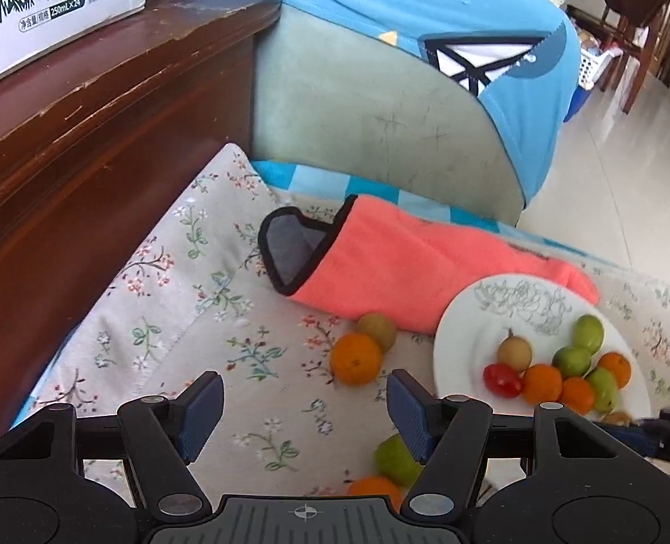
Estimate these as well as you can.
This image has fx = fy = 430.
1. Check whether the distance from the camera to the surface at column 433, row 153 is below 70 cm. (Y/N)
Y
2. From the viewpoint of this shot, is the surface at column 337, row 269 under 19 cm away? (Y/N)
N
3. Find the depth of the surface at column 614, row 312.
roughly 37 cm
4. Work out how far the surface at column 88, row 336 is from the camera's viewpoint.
roughly 23 cm
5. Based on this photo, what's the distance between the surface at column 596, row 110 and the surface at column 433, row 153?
roughly 203 cm
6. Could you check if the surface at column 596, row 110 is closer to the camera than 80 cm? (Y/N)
N
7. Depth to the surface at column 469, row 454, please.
roughly 7 cm
